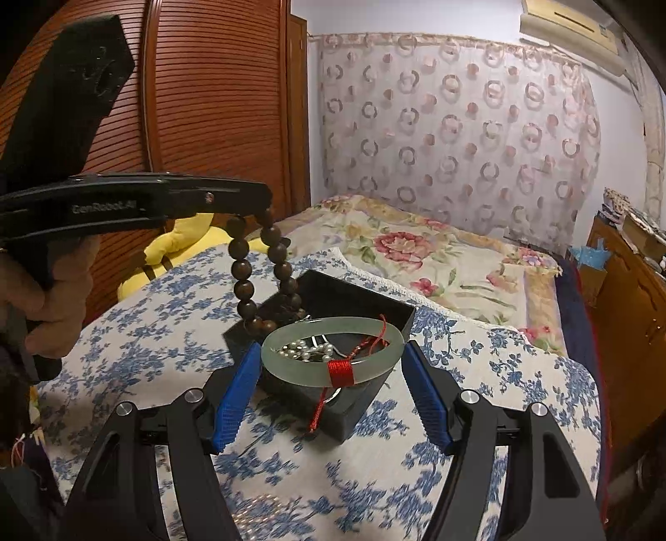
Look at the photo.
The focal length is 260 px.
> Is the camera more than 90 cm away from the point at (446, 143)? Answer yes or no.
Yes.
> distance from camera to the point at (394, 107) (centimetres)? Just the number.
159.6
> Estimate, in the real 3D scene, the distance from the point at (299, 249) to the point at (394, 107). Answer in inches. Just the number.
58.9
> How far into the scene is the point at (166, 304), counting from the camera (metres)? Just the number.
0.330
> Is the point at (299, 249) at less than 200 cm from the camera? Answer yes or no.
Yes.
